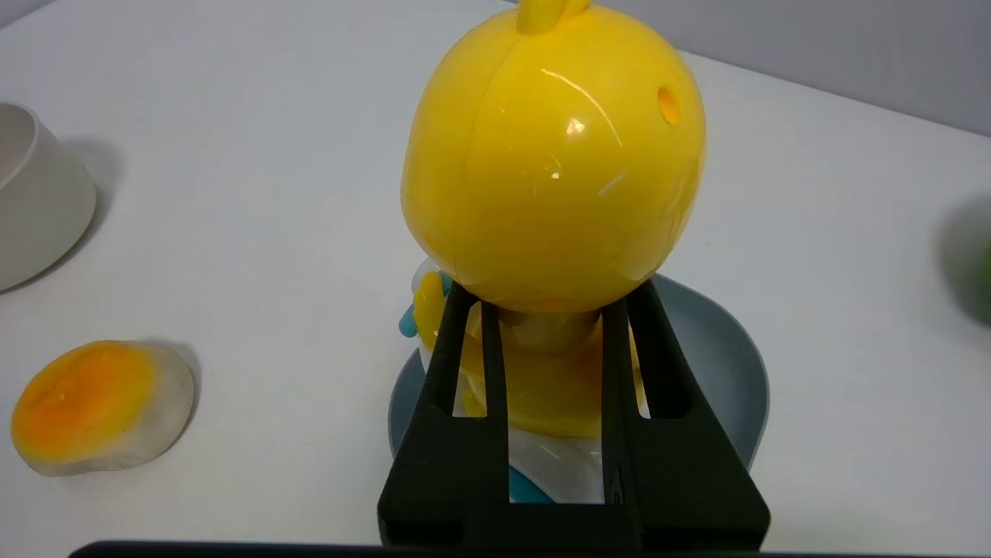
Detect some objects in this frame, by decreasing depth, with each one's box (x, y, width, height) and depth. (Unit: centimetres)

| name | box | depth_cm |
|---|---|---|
| white cup | [0, 103, 96, 188] | 27.7 |
| gray plate | [388, 275, 381, 193] | 21.5 |
| yellow and white toy | [11, 341, 184, 136] | 20.7 |

